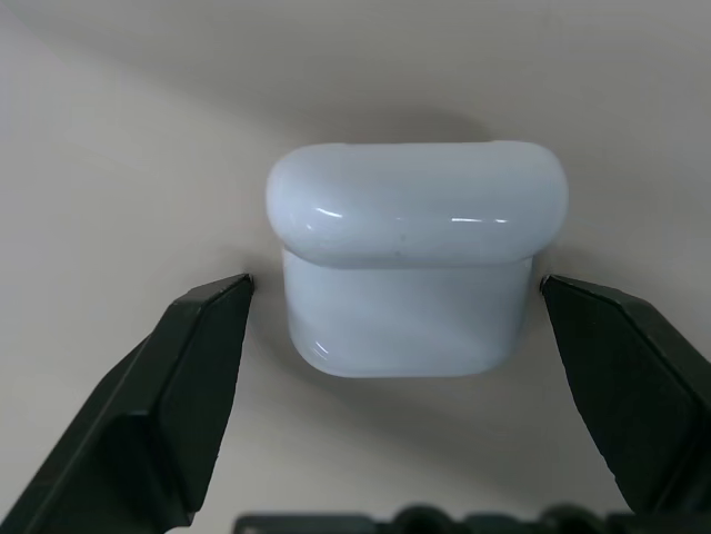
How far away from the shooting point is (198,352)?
70 mm

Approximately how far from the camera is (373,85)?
88mm

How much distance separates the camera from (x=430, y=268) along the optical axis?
0.077 metres

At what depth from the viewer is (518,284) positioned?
0.081 m

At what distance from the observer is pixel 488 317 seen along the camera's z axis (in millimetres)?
84

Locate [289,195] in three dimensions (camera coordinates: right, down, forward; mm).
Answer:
(-11, -12, 71)

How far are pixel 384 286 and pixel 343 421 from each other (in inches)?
1.34

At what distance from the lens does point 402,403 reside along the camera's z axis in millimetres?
97

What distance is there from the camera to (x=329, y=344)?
8.9cm

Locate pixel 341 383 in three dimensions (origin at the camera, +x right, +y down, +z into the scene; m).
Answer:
(-0.003, 0.026, 0.098)

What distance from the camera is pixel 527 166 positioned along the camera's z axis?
6.9cm

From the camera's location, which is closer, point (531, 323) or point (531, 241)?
point (531, 241)

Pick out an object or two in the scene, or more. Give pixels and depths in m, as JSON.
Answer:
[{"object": "white case", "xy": [412, 260], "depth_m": 0.073}]

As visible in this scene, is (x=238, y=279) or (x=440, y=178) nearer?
(x=440, y=178)

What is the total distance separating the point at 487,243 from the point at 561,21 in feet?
0.163
